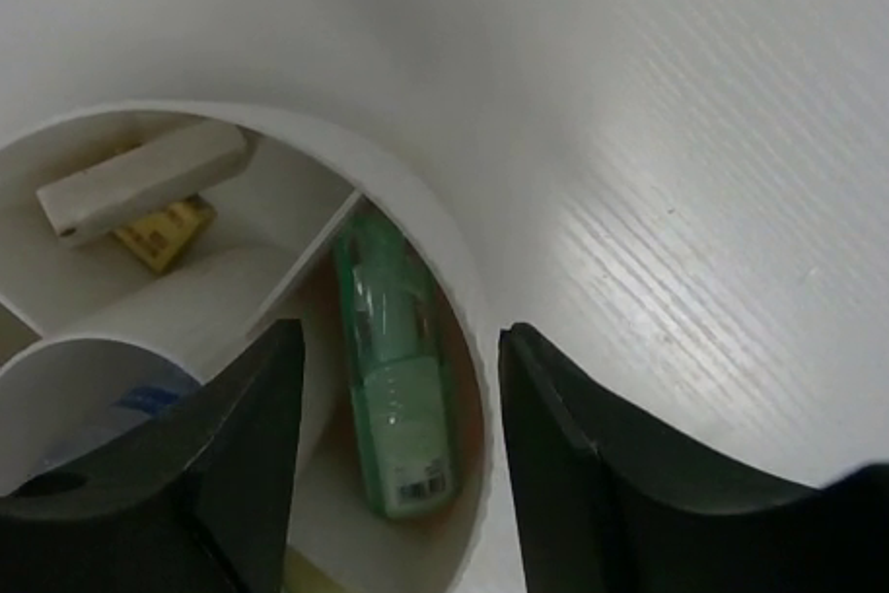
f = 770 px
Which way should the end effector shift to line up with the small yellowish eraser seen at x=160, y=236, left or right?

That's left.

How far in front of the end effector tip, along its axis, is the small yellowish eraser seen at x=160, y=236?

Estimated 0.060 m.

